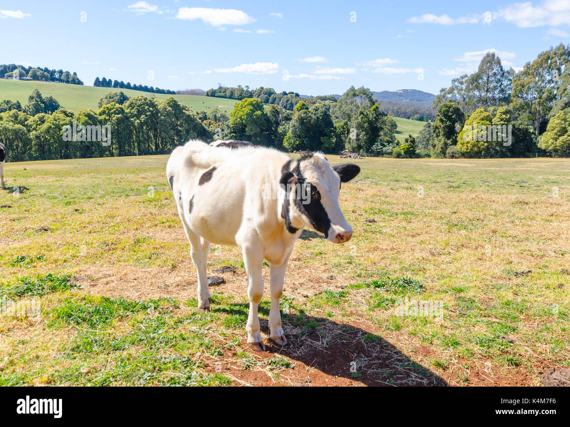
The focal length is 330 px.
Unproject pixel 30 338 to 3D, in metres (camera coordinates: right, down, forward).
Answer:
(-3.63, 1.79, 4.76)

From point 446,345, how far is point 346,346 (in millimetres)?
1464

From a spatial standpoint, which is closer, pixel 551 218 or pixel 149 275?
pixel 149 275

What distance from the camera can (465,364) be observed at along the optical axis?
176 inches

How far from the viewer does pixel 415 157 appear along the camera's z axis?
6053 cm

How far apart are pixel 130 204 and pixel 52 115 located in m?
57.3

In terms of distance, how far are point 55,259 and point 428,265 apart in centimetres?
890

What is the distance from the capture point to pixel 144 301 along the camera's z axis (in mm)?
5964

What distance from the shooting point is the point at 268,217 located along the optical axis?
14.4 feet

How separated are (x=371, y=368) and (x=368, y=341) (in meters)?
0.64

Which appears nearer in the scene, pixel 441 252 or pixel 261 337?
pixel 261 337

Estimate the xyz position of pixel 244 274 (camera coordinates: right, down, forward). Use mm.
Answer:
(-916, 1368, 7516)

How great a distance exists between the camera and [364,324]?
18.1 feet

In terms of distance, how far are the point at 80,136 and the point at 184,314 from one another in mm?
59425

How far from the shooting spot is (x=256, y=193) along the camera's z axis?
4.52 meters

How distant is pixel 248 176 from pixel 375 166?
33271 mm

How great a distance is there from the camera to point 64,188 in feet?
59.9

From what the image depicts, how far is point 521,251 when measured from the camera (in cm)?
898

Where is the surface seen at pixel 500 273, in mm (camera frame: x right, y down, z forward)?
(4880, 1363, 7522)

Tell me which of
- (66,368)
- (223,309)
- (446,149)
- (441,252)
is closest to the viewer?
(66,368)

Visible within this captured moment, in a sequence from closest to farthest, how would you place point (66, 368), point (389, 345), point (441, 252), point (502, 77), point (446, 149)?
point (66, 368) → point (389, 345) → point (441, 252) → point (446, 149) → point (502, 77)

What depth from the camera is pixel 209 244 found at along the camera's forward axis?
6.04m

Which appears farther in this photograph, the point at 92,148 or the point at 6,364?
the point at 92,148
